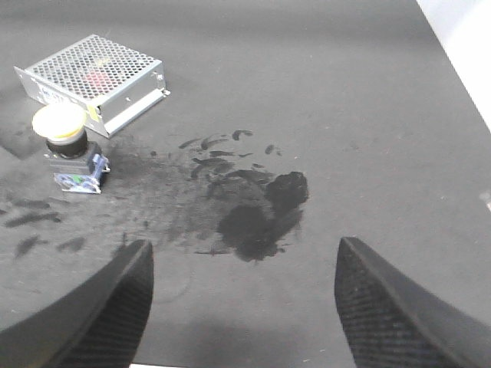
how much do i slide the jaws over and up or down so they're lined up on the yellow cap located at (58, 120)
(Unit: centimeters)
14.2 cm to the left / 0.1 cm up.
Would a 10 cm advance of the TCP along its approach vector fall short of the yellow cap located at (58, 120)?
Yes.
